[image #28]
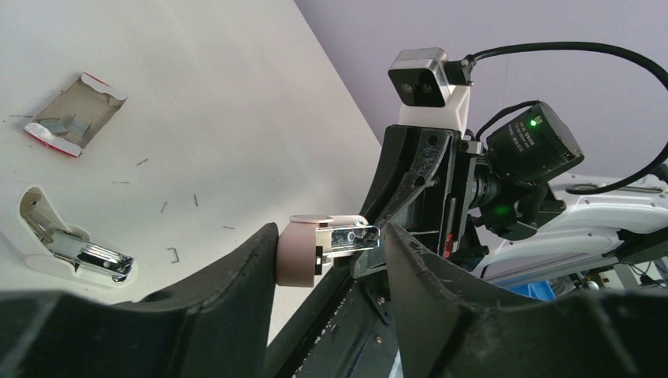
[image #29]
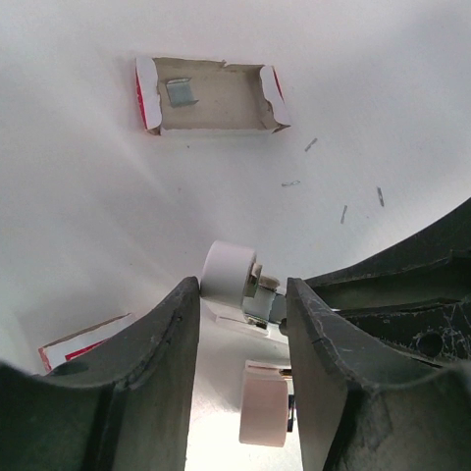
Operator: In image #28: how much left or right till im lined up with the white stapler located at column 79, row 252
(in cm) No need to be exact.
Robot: About 17 centimeters left, I think.
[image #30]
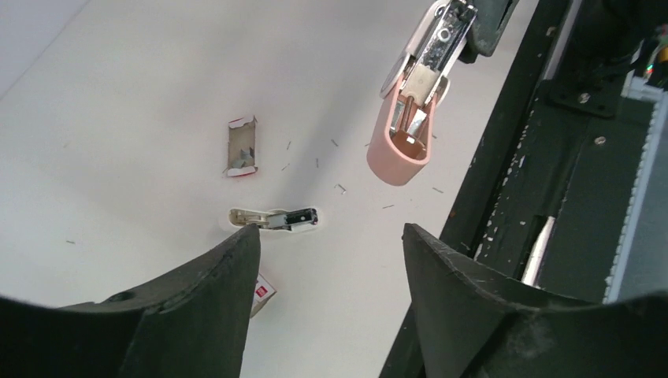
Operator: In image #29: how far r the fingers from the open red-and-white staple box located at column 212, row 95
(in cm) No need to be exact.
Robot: The fingertips are 12 centimeters from the open red-and-white staple box located at column 212, row 95.
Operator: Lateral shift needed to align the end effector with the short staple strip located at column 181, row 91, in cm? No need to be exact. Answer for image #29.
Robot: For the short staple strip located at column 181, row 91: 3 centimeters left.
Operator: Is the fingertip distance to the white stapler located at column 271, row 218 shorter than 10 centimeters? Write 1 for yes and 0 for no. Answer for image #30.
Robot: 0
